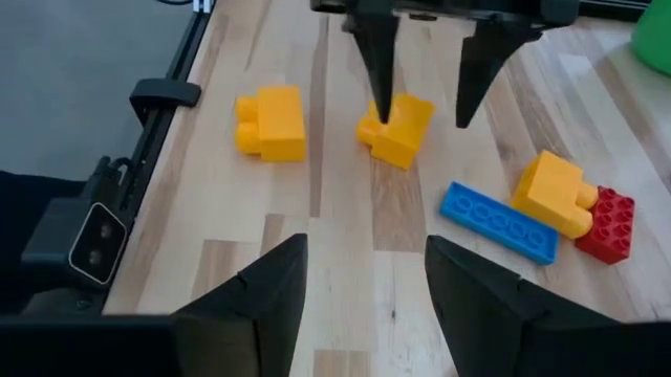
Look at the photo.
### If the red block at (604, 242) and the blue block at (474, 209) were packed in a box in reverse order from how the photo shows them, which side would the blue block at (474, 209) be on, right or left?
right

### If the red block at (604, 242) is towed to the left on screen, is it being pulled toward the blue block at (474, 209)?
yes

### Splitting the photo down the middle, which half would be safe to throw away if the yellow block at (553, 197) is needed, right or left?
left

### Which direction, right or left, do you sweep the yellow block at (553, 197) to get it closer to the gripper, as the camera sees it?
left

